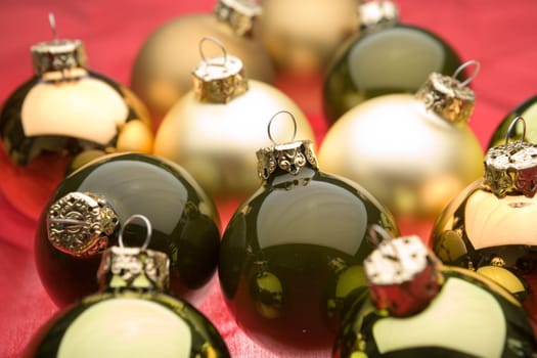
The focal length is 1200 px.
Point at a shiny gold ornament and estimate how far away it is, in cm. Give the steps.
Position in the image: (409, 146)
Edges: (323, 165), (473, 134)
Apparent size = sqrt((473 - 323)^2 + (165 - 134)^2) = 153 px
True size: about 3.7 cm
Depth = focal length * true size / apparent size = 1200 * 3.7 / 153 = 29.0 cm
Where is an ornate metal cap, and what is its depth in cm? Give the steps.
Position in the image: (402, 274)
Edges: (378, 226), (412, 313)
Apparent size = sqrt((412 - 378)^2 + (313 - 226)^2) = 93 px
True size: about 1.7 cm
Depth = focal length * true size / apparent size = 1200 * 1.7 / 93 = 21.9 cm
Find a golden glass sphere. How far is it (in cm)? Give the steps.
Position in the image: (226, 137)
Edges: (154, 153), (302, 113)
Apparent size = sqrt((302 - 154)^2 + (153 - 113)^2) = 153 px
True size: about 3.8 cm
Depth = focal length * true size / apparent size = 1200 * 3.8 / 153 = 29.8 cm
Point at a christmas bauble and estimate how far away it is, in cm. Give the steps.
Position in the image: (110, 207)
Edges: (37, 233), (217, 215)
Apparent size = sqrt((217 - 37)^2 + (233 - 215)^2) = 181 px
True size: about 4.0 cm
Depth = focal length * true size / apparent size = 1200 * 4.0 / 181 = 26.5 cm
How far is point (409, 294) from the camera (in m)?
0.22
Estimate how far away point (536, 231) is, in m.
0.25
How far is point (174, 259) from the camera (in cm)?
26.4
